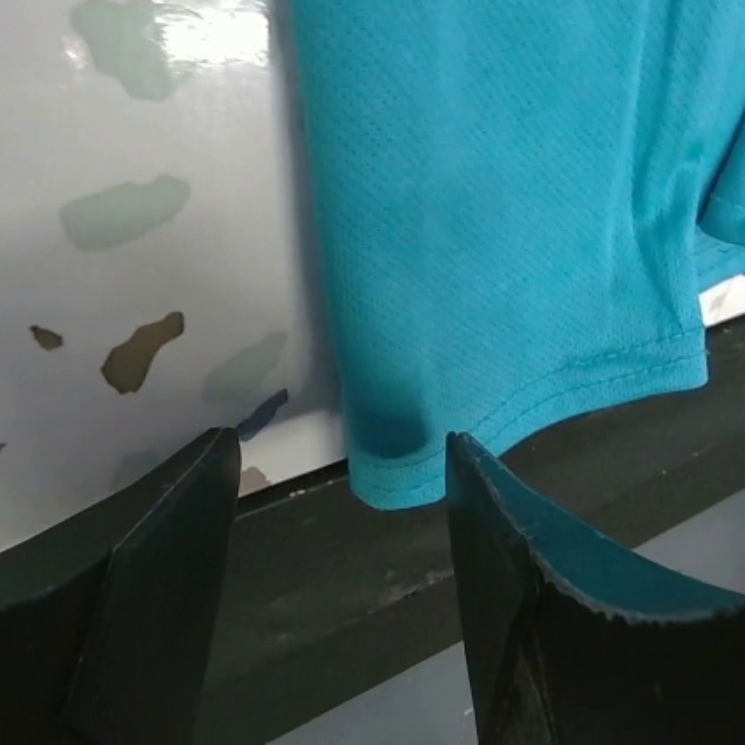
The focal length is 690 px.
**Question:** how far sideways is the teal cloth @ (547,86) from the tool tip
Use mm.
**Answer:** right 42 millimetres

**Question:** How much approach distance remains between the fingertips and the teal cloth @ (547,86) in mm?
**Answer:** around 46 millimetres

